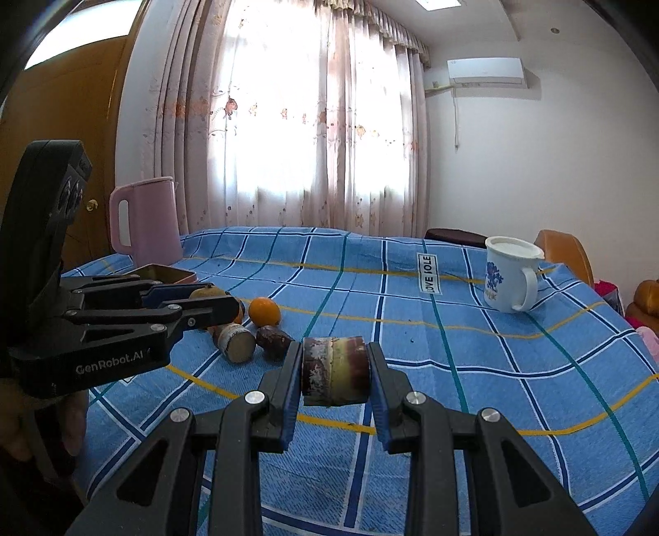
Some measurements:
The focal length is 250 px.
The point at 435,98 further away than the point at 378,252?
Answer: yes
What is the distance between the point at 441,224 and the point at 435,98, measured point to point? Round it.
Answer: 141 cm
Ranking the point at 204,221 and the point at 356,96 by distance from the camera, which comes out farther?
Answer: the point at 356,96
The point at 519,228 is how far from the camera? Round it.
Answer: 181 cm
